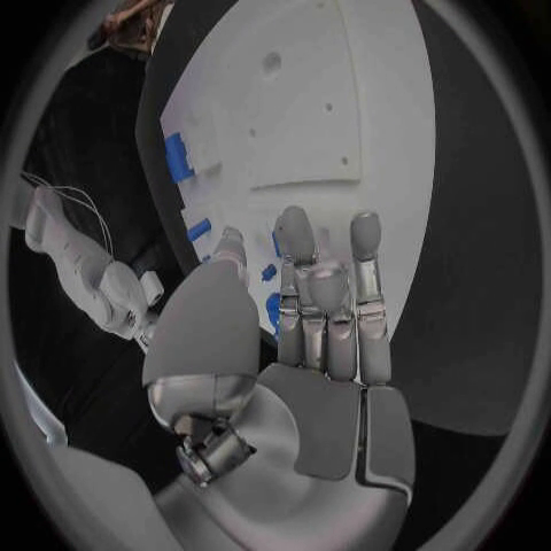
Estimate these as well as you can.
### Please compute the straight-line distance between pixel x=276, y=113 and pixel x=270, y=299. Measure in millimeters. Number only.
179

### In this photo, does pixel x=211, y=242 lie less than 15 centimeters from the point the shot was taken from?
No.

